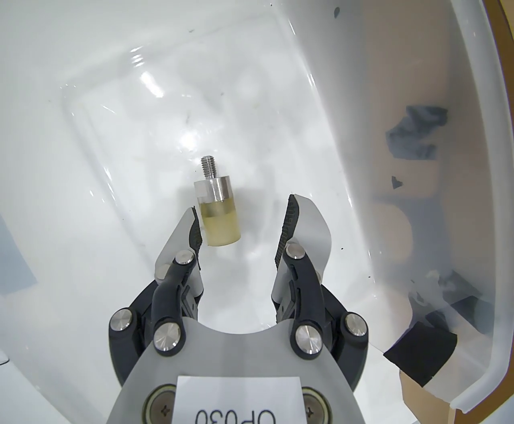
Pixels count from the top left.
gripper aperture needed for the threaded stud in inches? Roughly is fine. Roughly 1in.
What's the camera depth reading for the threaded stud in inches? Roughly is fine. 5in.
